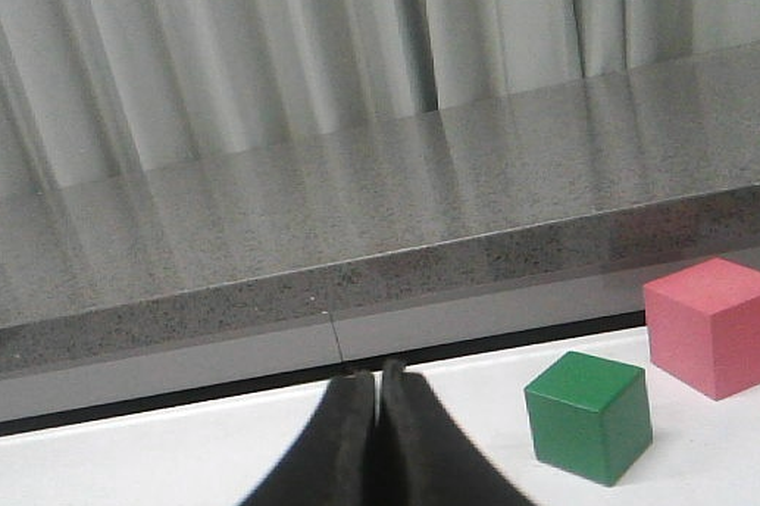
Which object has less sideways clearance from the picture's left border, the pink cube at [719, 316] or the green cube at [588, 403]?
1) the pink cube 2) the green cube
2

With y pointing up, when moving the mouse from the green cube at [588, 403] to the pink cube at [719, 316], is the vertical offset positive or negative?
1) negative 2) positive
2

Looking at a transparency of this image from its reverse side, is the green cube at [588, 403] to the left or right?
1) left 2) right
1

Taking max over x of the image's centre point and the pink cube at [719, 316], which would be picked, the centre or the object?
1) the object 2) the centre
1

